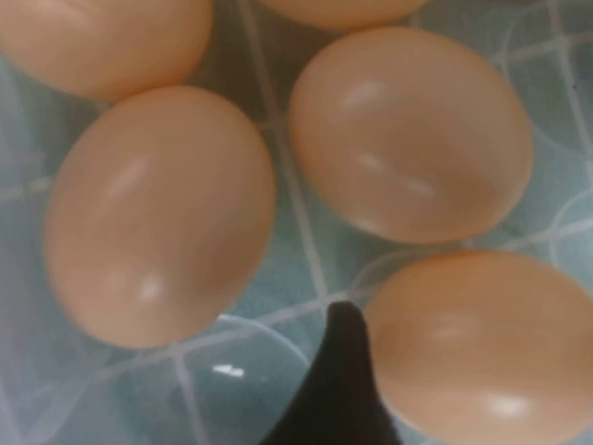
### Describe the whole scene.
Several smooth, light brown eggs lie spread out on a translucent, pale blue-green surface marked with grid lines and faint curved outlines. Three are mostly in view, while two more are cut off by the top edge. A dark, blurry shape, probably part of the gripper, reaches in from the bottom edge beside the egg at the lower right.

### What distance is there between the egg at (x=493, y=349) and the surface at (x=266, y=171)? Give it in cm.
5.6 cm

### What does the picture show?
It shows several brown eggs resting on a translucent, pale blue-green surface with a grid of lines.

